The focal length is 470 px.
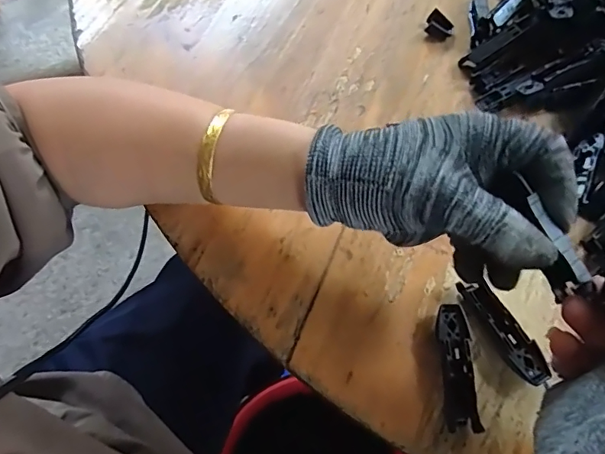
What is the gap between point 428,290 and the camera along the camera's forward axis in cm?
29.2

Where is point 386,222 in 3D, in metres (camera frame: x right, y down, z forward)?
(0.040, -0.002, 0.223)

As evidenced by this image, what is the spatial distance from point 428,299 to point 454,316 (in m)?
0.019

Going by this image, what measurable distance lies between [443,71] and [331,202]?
19.9 centimetres

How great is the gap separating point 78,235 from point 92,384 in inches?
30.79

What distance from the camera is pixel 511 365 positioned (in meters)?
0.269

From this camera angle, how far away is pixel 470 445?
256 mm

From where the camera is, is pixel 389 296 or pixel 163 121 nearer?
pixel 163 121

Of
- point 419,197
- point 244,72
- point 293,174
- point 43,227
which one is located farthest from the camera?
point 244,72

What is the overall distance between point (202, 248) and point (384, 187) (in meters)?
0.140

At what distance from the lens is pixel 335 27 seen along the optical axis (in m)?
0.383

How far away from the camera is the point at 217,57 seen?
14.58 inches

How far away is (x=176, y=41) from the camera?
1.227 ft

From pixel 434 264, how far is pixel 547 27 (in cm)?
20.8

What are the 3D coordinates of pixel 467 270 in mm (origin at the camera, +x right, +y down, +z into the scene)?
(87, 23, 247)

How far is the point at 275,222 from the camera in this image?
0.311 meters

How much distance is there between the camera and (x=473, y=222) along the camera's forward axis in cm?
20.4

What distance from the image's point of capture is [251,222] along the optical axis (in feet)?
1.016

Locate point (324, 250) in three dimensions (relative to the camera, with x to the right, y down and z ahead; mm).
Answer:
(14, 15, 301)

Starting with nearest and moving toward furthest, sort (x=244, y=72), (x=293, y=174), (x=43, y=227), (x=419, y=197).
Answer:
(x=419, y=197) < (x=293, y=174) < (x=43, y=227) < (x=244, y=72)

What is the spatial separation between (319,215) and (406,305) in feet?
0.298

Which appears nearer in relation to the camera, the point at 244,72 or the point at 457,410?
the point at 457,410

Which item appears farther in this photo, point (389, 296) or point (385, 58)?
point (385, 58)
